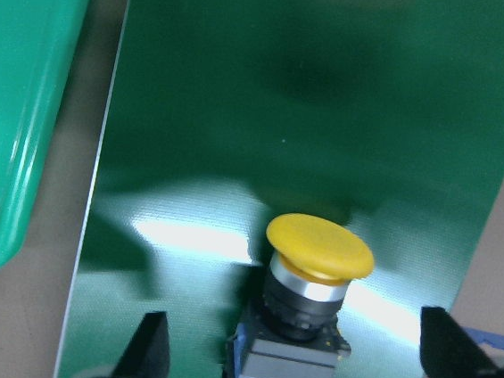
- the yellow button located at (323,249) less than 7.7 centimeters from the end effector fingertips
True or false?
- True
